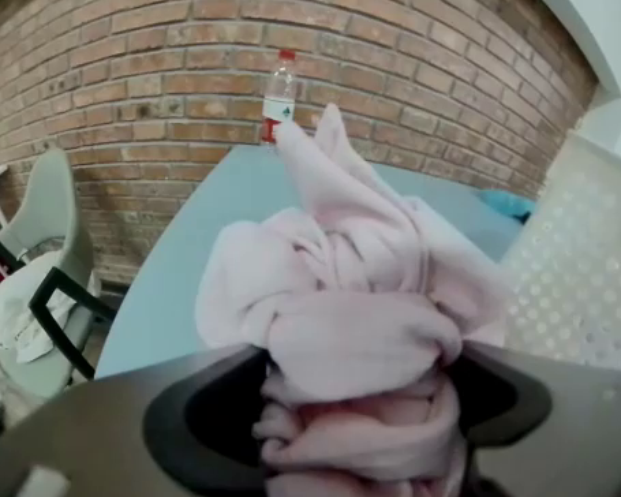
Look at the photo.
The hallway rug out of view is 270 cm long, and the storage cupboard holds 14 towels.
Q1. How far does the point at (302, 88) lie from the point of view of this shot in centimeters?
A1. 41.3 centimeters.

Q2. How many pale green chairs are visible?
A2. One

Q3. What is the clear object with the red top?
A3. A plastic bottle

Q4. Which is farther out, the twisted pink garment at (350, 313) or the point at (194, 139)?
A4. The point at (194, 139).

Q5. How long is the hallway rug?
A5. The hallway rug is 270 cm long.

Q6. Which of the point at (489, 224) or the point at (239, 355) is the shorter distance from the camera?
A6. The point at (239, 355).

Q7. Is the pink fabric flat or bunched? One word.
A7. Bunched

